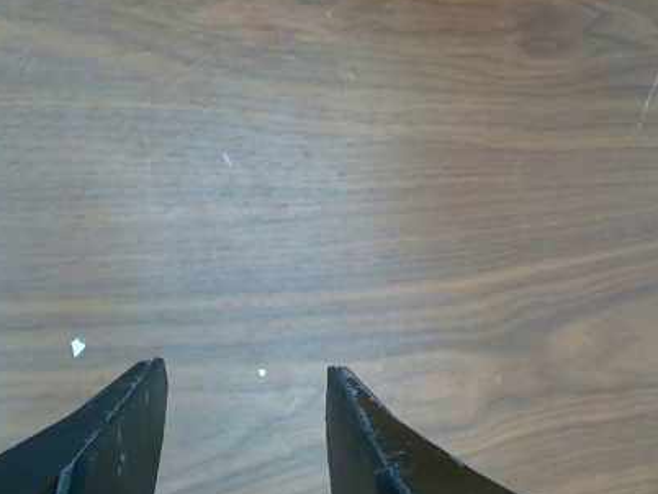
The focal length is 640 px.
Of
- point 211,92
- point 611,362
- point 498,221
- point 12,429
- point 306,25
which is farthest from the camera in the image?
point 611,362

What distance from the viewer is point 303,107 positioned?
31.8cm

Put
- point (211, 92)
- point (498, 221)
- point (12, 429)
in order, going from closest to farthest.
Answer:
point (12, 429) < point (211, 92) < point (498, 221)

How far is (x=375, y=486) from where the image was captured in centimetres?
7.9

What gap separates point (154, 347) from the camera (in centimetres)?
28.6

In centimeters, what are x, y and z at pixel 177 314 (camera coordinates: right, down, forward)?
(-7.0, 3.1, 29.1)

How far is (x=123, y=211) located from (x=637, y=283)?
1.046ft

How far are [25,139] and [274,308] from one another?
13.6 cm

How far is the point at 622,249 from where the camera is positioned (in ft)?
1.34

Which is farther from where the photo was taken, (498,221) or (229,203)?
(498,221)

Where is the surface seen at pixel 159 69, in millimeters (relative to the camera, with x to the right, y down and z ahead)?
(-77, -81, 288)

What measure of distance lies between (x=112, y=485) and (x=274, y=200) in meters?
0.23

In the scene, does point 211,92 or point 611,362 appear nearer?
point 211,92

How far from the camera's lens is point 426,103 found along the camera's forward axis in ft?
1.14

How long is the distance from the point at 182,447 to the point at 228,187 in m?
0.12

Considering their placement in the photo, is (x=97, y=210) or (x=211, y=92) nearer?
(x=97, y=210)

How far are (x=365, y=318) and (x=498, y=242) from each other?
0.09 meters

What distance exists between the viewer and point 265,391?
0.31 metres

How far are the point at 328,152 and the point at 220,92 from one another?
6.2 cm

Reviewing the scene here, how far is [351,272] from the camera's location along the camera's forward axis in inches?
12.96

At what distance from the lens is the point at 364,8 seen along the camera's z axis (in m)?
0.33

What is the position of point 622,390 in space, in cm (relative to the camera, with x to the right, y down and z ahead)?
(18.4, 9.0, 41.0)

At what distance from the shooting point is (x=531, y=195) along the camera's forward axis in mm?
379
